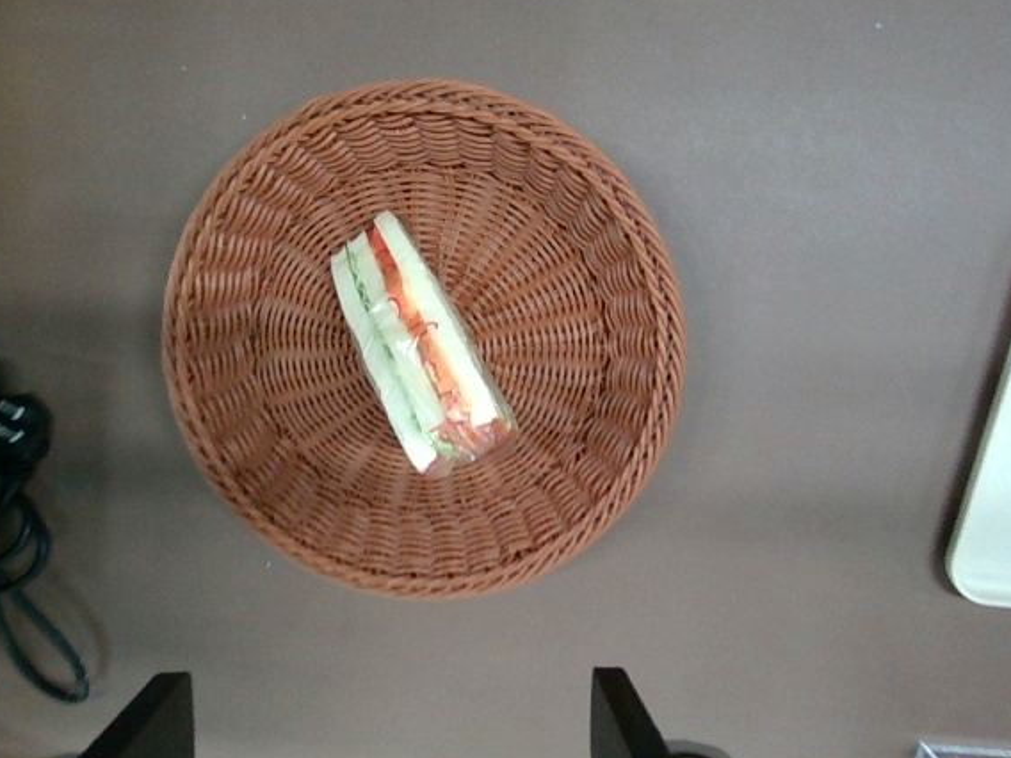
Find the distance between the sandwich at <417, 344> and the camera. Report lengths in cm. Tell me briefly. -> 34.1 centimeters.
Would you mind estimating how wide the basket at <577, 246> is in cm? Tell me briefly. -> Probably around 28.9 centimeters.
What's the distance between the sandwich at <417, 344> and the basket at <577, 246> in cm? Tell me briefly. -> About 13.0 centimeters, straight-line.
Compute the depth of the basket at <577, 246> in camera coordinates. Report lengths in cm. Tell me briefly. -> About 41.2 centimeters from the camera.
